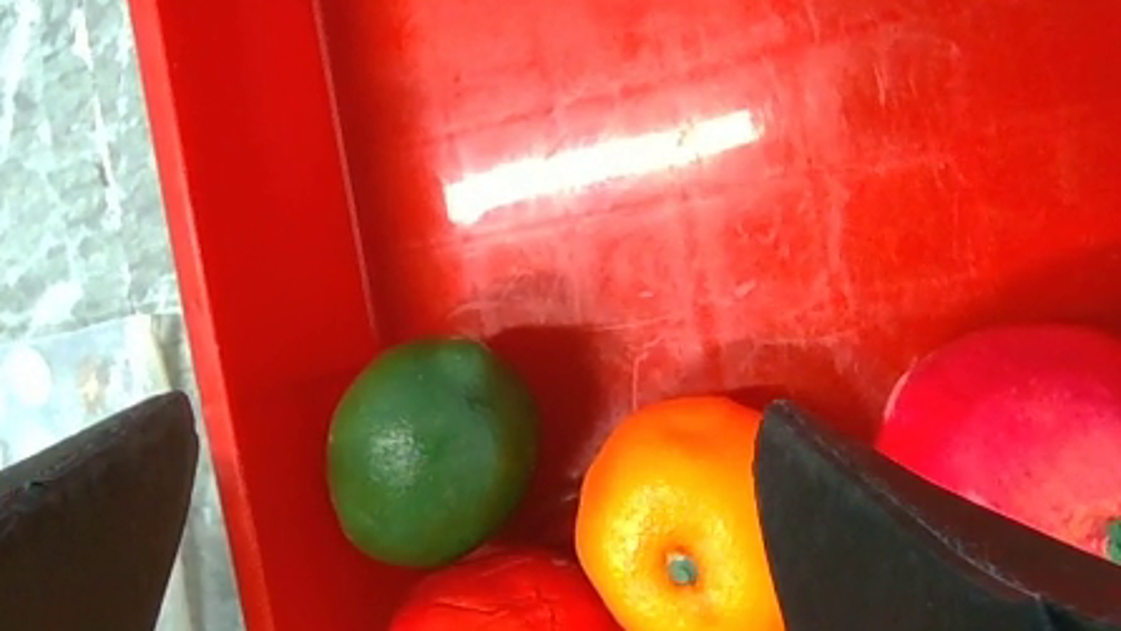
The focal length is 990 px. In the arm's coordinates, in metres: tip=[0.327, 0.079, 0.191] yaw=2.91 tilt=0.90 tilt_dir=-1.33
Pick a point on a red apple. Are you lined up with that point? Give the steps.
Red apple: pixel (1061, 428)
Spot straight below the gripper: (779, 308)
Offset right in the image ≈ 0.078 m
Offset up in the image ≈ -0.016 m
Image right, in the arm's axes = (cos(yaw), sin(yaw)) = (cos(2.91), sin(2.91)) = (-0.973, 0.230)
Image up, in the arm's axes = (-sin(yaw), cos(yaw)) = (-0.230, -0.973)
Move = offset right × image right + offset up × image up = 0.078 × (-0.973, 0.230) + (-0.016) × (-0.230, -0.973) = (-0.072, 0.034) m
Target = tip + move = (0.327, 0.079) + (-0.072, 0.034) = (0.255, 0.113) m
Length of the move = √((-0.072)² + 0.034²) = 0.080 m
Lined up (within 0.02 m)? 0.080 ≥ 0.02, so no
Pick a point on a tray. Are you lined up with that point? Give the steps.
Tray: pixel (664, 46)
Spot straight below the gripper: (779, 308)
Offset right in the image ≈ -0.036 m
Offset up in the image ≈ 0.080 m
Image right, in the arm's axes = (cos(yaw), sin(yaw)) = (cos(2.91), sin(2.91)) = (-0.973, 0.230)
Image up, in the arm's axes = (-sin(yaw), cos(yaw)) = (-0.230, -0.973)
Move = offset right × image right + offset up × image up = -0.036 × (-0.973, 0.230) + 0.080 × (-0.230, -0.973) = (0.017, -0.086) m
Target = tip + move = (0.327, 0.079) + (0.017, -0.086) = (0.344, -0.007) m
Length of the move = √(0.017² + (-0.086)²) = 0.088 m
Lined up (within 0.02 m)? 0.088 ≥ 0.02, so no
